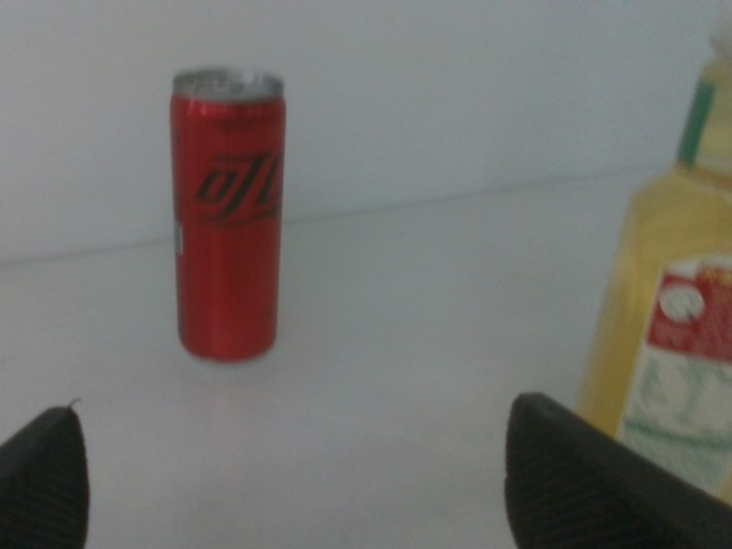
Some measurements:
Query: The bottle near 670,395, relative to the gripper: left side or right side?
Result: right
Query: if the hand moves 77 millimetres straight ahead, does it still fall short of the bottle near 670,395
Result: yes
